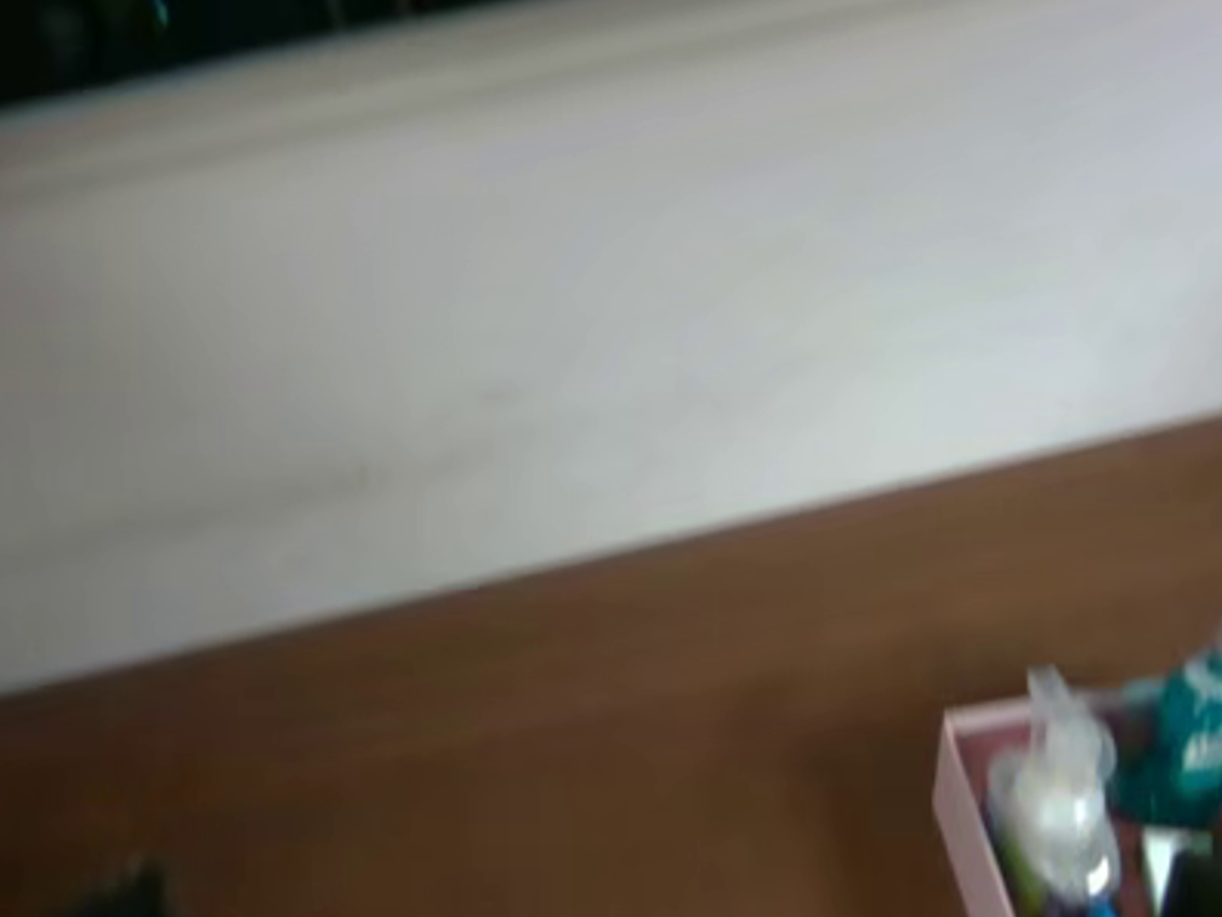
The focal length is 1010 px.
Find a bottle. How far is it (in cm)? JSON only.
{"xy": [1050, 779], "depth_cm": 46.3}
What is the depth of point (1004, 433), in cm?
79.0
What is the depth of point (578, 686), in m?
0.713
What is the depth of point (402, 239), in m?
0.592
